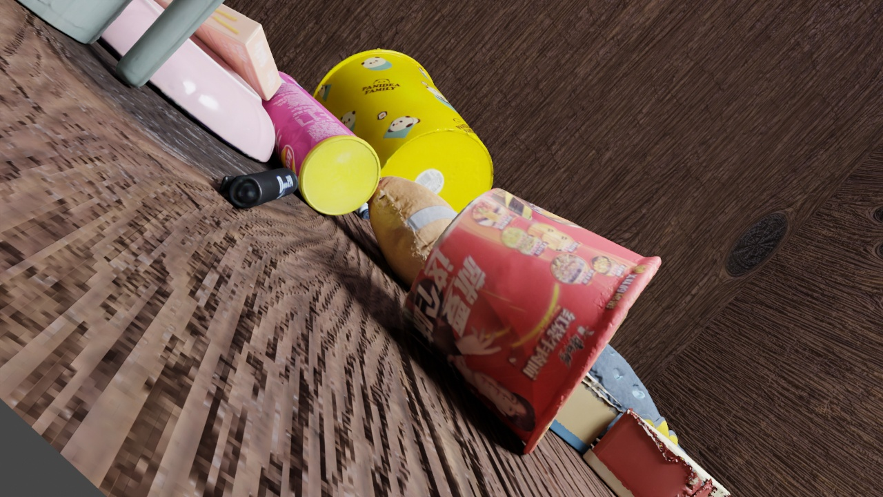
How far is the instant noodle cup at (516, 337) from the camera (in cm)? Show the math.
Edges: (654, 257), (524, 453)
True size parallel to the image plane ≈ 14.4 cm
Apparent size = √((654 - 524)² + (453 - 257)²) = 235 px
Focal length ≈ 630 px
Distance = focal length · true size / apparent size = 630 · 14.4 / 235 = 38.6 cm
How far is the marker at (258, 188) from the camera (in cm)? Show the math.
Edges: (220, 191), (297, 179)
True size parallel to the image plane ≈ 4.8 cm
Apparent size = √((297 - 220)² + (191 - 179)²) = 78 px
Distance = focal length · true size / apparent size = 630 · 4.8 / 78 = 38.8 cm
